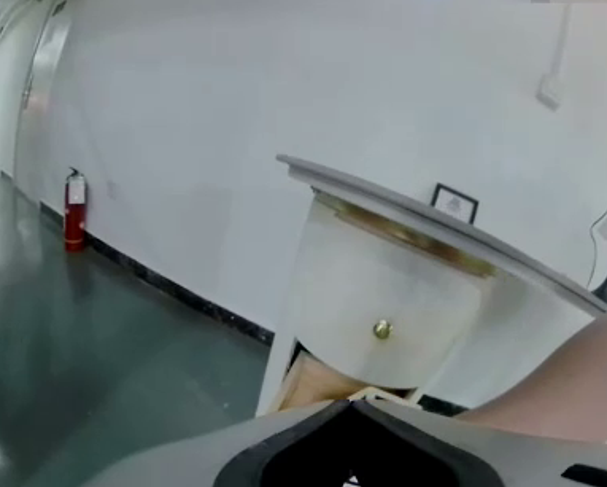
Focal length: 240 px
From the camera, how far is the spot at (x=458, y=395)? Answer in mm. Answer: The depth is 742 millimetres.
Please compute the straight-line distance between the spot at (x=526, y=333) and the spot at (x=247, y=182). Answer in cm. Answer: About 119.3 centimetres apart.
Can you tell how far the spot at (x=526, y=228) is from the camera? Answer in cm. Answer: Maybe 59.9 centimetres.
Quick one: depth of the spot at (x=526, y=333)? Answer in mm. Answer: Estimated at 626 millimetres.
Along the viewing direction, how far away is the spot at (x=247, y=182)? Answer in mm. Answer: Around 878 millimetres.
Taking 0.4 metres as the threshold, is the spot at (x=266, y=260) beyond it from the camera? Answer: Yep.
